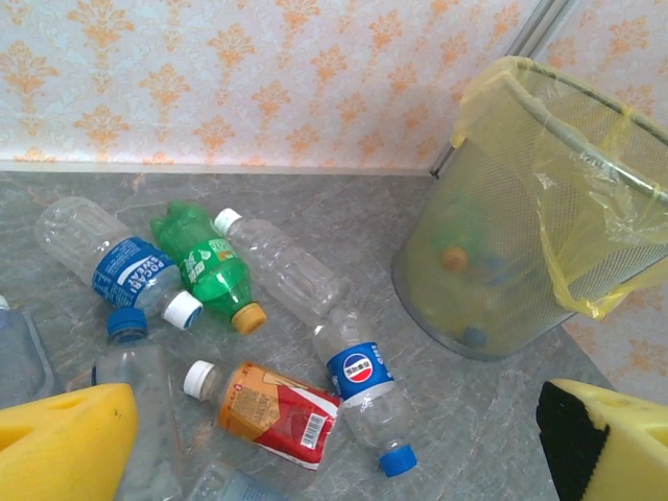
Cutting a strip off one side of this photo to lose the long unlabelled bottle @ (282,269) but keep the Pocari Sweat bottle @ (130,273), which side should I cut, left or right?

right

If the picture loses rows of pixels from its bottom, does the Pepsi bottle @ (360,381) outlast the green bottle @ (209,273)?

no

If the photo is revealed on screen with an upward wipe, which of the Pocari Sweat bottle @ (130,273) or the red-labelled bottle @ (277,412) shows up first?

the red-labelled bottle

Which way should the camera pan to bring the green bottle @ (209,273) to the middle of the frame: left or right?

left

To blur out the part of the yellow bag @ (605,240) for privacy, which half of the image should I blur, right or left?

right

